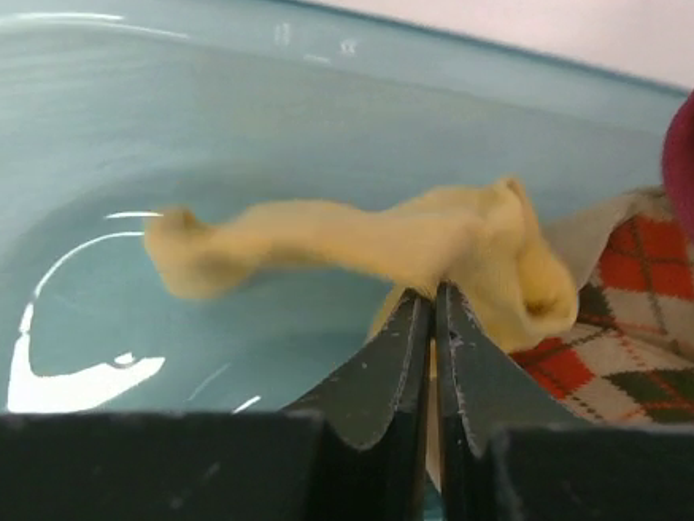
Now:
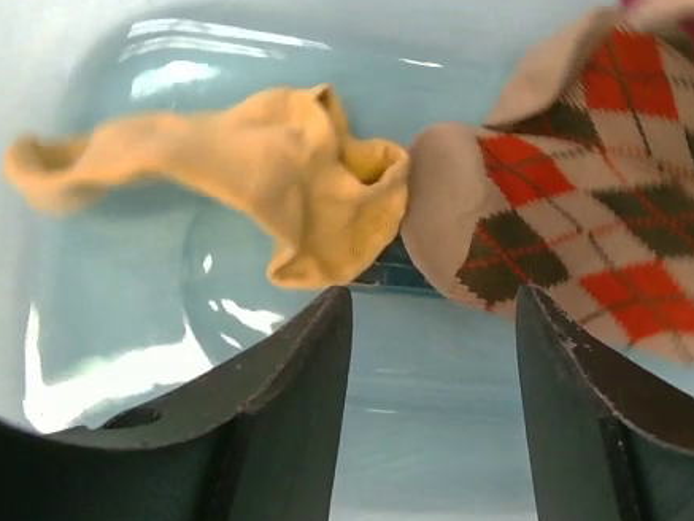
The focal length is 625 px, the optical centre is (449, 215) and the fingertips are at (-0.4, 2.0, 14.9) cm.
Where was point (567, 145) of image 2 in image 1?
[586, 330]
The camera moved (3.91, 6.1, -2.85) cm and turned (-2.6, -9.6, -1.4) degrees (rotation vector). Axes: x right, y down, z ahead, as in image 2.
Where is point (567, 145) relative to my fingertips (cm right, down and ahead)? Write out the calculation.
In image 1: (586, 330)
Lens distortion: small
Corrected for the turn = (586, 330) rotated by (2.6, 9.6, 1.4) degrees = (697, 311)
Parallax in y = 311 - 145 = 166 px
Pixels from centre = 311 - 215 = 96 px
Depth = (focal length · move down - pixels from centre · move ahead) / parallax = (625 · 6.1 - 96 · (-2.85)) / 166 = (3812.5 - (-273.6)) / 166 = 4086.1 / 166 = 24.6 cm
Right of the camera = (x - centre x) · depth / focal length = (567 - 449) · 24.6 / 625 = 4.6 cm
Down from the camera = (y - centre y) · depth / focal length = (145 - 215) · 24.6 / 625 = -2.8 cm
From the fingertips = (right, down, depth) - fingertips = (4.6, -2.8, 24.6) - (-0.4, 2.0, 14.9) = (5.0, -4.8, 9.7) cm
Would the fingertips close on that exact spot? no
